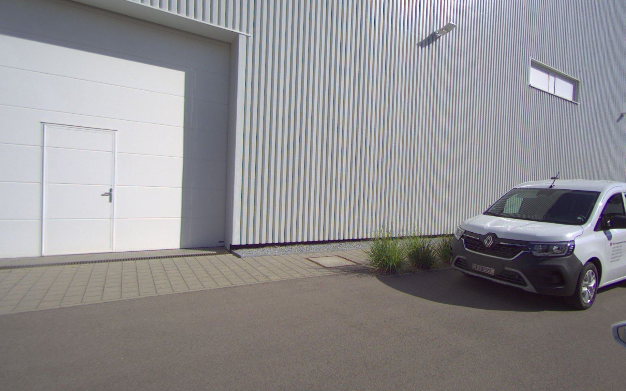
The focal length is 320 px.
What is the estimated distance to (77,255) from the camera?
591cm

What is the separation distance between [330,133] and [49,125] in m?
5.54

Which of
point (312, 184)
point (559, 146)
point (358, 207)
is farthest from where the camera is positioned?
point (559, 146)

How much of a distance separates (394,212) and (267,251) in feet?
13.5

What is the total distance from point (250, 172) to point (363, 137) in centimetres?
321

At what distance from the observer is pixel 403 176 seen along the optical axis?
9.22 metres

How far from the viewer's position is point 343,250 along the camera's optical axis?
7.33m

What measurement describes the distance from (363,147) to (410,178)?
1.94 m

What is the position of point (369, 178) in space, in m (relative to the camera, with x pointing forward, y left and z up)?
(8.56, -1.45, 0.50)

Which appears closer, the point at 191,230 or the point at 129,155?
the point at 129,155

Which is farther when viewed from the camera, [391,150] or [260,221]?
[391,150]

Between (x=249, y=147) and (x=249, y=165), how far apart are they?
0.37 metres

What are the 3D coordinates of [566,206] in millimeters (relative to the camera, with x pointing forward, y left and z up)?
(5936, -4652, -155)

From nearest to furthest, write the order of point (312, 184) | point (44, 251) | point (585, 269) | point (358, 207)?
point (585, 269), point (44, 251), point (312, 184), point (358, 207)

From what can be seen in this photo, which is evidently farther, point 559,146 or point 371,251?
point 559,146

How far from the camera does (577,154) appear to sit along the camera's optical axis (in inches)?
590

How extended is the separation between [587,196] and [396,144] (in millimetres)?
4865

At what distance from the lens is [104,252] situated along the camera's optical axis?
6.12 meters

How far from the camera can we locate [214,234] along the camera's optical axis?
282 inches

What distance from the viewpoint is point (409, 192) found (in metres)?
9.40

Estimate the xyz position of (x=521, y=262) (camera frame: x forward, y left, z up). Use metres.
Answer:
(4.24, -2.72, -0.82)

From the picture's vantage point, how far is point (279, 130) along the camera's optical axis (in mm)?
7193

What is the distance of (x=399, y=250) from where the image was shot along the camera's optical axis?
18.9ft
